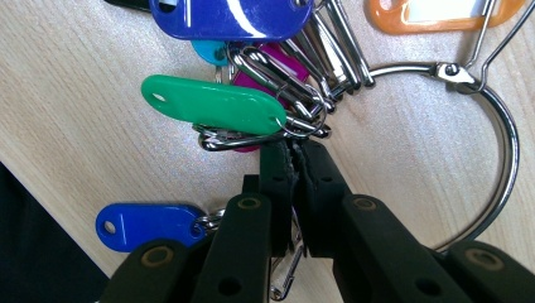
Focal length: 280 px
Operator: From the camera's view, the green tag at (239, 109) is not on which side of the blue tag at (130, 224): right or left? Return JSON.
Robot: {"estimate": "left"}
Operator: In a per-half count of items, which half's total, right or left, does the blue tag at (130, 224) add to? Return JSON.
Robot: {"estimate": "left"}
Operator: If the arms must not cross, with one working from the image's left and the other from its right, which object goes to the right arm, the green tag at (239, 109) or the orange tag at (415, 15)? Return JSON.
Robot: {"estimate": "the orange tag"}
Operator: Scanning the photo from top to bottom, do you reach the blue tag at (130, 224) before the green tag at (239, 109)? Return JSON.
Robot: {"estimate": "no"}
